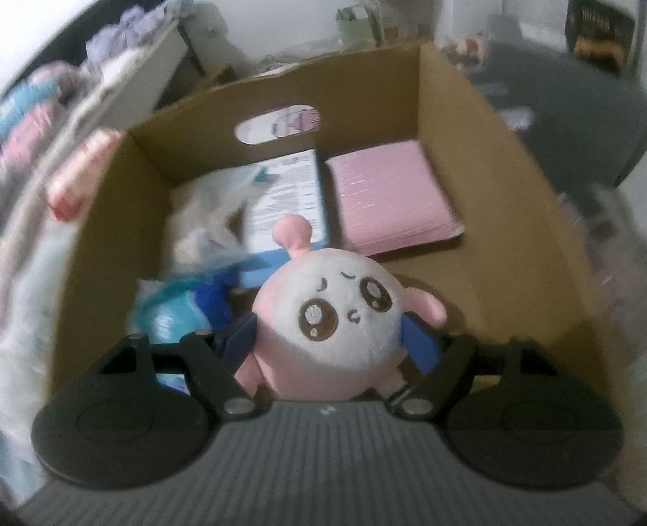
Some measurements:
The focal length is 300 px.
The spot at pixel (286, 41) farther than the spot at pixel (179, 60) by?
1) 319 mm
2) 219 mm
2
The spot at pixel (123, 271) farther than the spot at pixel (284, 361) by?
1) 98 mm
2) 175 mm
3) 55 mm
1
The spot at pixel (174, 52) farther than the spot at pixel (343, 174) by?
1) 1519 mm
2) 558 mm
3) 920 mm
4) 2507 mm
3
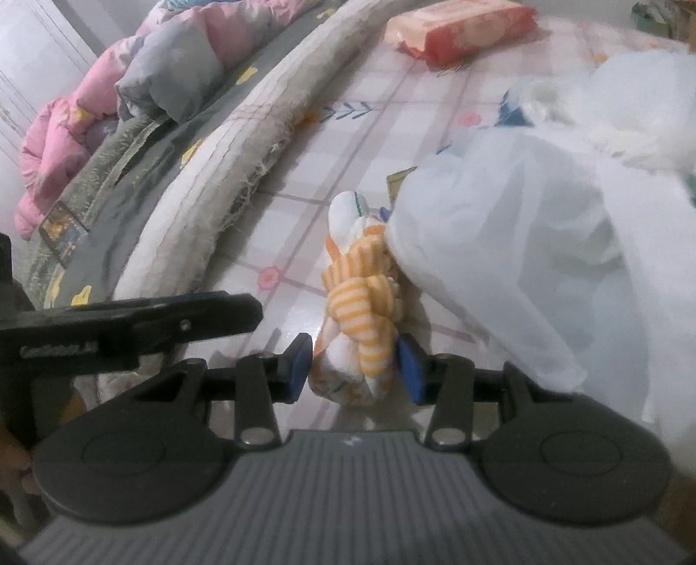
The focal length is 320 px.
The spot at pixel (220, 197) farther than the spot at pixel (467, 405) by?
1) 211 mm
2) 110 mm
1
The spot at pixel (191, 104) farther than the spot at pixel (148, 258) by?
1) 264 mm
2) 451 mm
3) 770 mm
1
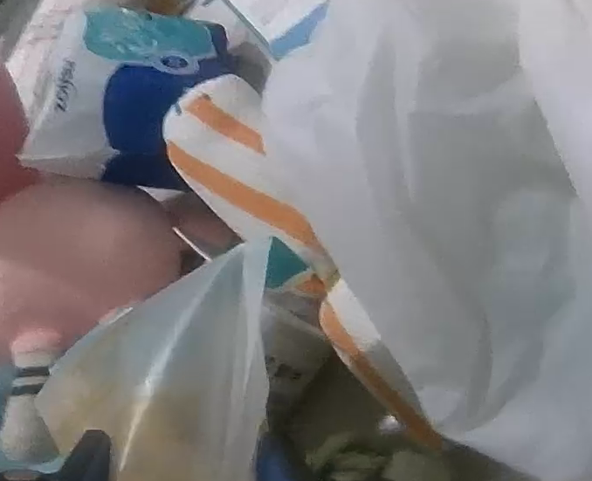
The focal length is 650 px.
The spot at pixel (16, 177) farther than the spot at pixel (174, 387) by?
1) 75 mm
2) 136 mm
2
